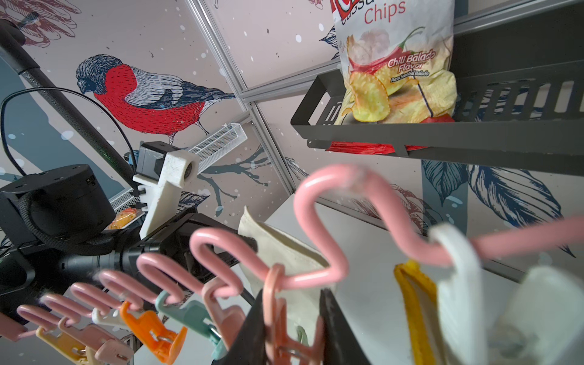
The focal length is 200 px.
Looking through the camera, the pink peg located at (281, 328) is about 79 millimeters away.
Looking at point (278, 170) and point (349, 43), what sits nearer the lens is point (349, 43).
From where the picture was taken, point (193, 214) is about 253 millimeters away.
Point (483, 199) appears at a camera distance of 400 millimeters.
